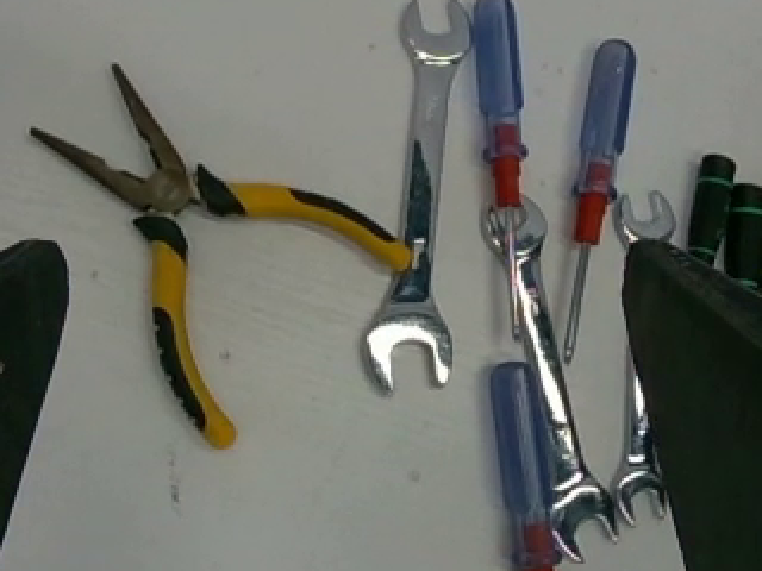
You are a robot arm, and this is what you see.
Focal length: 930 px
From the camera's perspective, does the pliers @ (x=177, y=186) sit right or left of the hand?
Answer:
left
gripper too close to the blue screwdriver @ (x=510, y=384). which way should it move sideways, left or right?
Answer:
left
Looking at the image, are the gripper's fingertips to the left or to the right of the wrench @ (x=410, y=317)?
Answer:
left
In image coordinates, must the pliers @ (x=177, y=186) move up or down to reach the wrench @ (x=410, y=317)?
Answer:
down
